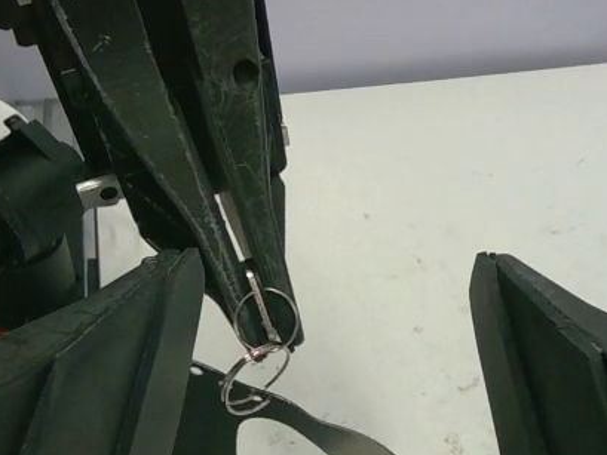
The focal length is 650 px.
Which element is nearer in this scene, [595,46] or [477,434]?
[477,434]

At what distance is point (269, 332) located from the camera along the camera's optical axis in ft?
0.606

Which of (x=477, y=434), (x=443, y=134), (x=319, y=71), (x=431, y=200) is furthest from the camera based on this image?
(x=319, y=71)

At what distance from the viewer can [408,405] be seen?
18.53 inches

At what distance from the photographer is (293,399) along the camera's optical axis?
1.544 ft

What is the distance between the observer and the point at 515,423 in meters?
0.115

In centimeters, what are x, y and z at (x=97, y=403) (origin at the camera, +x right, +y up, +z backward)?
(-2.8, -2.4, -9.3)

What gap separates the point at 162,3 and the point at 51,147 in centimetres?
28.2

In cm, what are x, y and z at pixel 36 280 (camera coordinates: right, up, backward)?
(-18.9, -3.7, -47.4)

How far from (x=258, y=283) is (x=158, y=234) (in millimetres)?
54

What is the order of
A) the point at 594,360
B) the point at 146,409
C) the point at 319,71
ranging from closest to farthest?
the point at 594,360
the point at 146,409
the point at 319,71

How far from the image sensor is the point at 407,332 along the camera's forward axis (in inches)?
20.42

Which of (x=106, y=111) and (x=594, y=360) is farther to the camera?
(x=106, y=111)

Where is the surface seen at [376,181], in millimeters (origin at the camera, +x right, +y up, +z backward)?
(75, 48, -658)

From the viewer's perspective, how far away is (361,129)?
0.723 metres

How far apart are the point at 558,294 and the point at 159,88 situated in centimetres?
12.4

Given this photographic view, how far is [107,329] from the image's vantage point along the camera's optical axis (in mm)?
98

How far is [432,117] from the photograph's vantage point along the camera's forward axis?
746mm

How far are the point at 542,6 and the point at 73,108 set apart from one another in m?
0.743

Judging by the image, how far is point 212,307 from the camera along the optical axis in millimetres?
534

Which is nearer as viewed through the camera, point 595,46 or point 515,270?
point 515,270

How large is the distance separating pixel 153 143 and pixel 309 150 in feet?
1.680

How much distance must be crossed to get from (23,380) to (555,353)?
7.0 cm
